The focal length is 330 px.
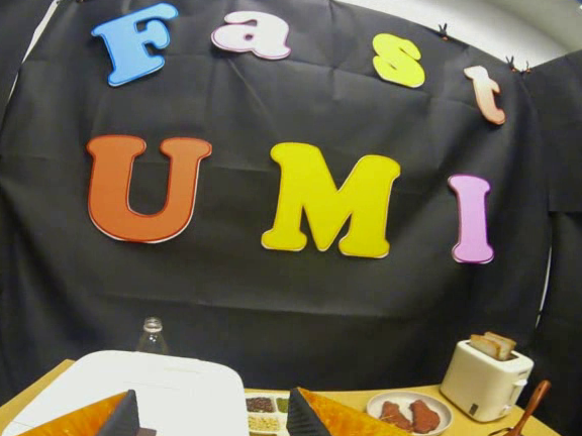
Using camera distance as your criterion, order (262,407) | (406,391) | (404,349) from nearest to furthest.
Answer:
(262,407) < (406,391) < (404,349)

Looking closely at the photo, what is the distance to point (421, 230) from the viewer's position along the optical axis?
79.8 centimetres

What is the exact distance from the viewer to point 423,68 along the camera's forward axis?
83.1cm

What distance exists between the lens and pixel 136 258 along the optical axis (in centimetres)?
65.5

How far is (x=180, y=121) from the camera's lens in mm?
699

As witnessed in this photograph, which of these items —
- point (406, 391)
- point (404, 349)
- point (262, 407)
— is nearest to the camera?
point (262, 407)

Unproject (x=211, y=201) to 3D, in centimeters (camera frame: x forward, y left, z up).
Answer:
(70.0, 17.4, 4.4)

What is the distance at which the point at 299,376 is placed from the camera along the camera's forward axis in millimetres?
725

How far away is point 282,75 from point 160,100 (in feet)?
1.008

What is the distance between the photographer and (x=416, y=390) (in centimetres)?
62.9

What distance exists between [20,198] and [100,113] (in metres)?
0.310

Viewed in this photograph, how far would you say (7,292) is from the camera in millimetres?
558

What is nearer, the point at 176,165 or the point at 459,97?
the point at 176,165

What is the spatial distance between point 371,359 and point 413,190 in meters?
0.511

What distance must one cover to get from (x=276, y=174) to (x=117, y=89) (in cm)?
46.8

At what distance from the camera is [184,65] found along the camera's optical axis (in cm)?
70.6

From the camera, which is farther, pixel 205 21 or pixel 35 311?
pixel 205 21

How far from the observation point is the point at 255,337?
2.313 feet

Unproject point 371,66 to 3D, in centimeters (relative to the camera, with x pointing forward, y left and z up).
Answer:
(79.3, -24.2, 48.1)

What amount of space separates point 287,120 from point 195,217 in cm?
33.8

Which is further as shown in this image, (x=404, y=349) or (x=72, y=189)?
(x=404, y=349)

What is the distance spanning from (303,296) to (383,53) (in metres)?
0.794

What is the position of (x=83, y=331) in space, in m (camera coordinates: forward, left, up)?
(0.608, 0.489, -0.302)
